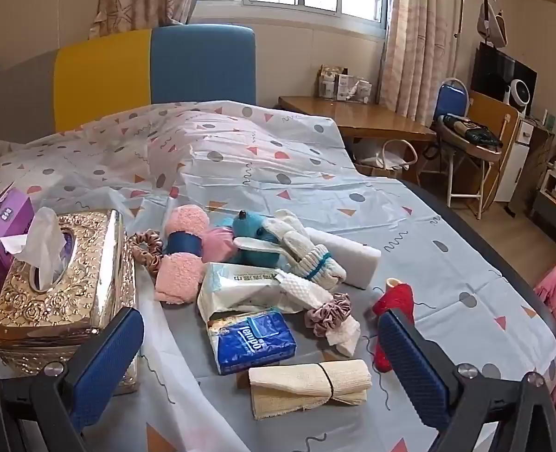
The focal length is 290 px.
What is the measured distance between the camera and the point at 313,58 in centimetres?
122.1

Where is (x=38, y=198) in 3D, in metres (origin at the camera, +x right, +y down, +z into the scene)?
(-0.490, -0.056, 0.431)

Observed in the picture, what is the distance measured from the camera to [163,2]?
2.544ft

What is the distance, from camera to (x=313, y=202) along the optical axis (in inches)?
19.65

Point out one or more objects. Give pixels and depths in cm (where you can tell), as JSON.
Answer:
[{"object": "black television screen", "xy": [501, 74]}, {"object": "blue folding chair", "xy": [454, 98], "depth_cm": 144.9}, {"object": "wooden desk", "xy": [354, 121], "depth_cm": 95.7}]

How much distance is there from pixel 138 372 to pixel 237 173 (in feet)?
1.23

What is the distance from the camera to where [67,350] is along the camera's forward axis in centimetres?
14.5

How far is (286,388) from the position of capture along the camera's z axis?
198 millimetres

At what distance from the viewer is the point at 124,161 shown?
62.2 cm

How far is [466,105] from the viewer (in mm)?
1514

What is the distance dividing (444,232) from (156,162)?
600mm

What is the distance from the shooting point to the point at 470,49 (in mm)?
1383

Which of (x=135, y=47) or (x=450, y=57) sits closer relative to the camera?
(x=135, y=47)

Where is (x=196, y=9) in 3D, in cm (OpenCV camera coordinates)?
(-34.1, -96.2, 95.2)

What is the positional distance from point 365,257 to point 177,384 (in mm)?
235

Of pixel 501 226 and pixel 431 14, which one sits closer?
pixel 431 14

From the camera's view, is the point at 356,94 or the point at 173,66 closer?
the point at 173,66

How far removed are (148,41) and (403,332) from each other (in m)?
1.08
